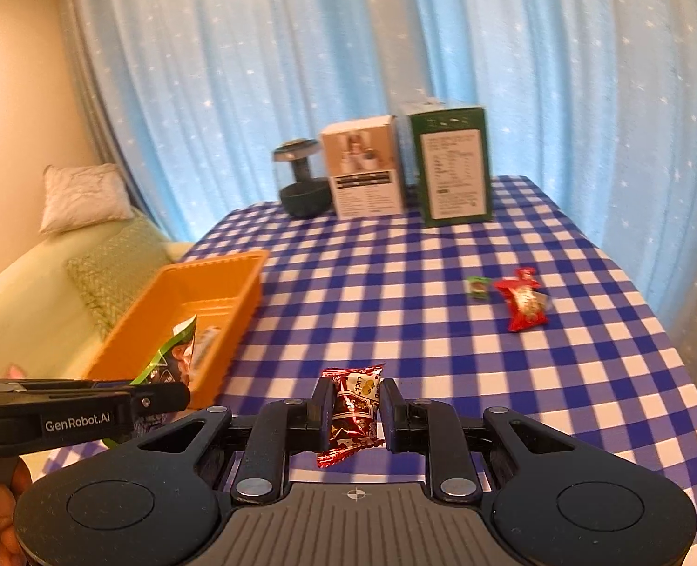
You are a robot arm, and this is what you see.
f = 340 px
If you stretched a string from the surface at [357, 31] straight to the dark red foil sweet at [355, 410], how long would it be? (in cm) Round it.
The direct distance between the surface at [357, 31] and the dark red foil sweet at [355, 410] works out to 98 cm.

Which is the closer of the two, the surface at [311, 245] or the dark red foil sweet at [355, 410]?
Of the surface at [311, 245] and the dark red foil sweet at [355, 410], the lower depth value goes to the dark red foil sweet at [355, 410].

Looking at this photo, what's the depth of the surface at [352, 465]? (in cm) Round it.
In camera coordinates, the surface at [352, 465] has a depth of 27 cm.

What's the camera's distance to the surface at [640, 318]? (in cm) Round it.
From the lens, the surface at [640, 318] is about 32 cm away.

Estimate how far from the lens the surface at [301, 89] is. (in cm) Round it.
The distance between the camera and the surface at [301, 89] comes out to 88 cm.

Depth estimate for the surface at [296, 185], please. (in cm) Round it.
Looking through the camera, the surface at [296, 185] is about 75 cm away.

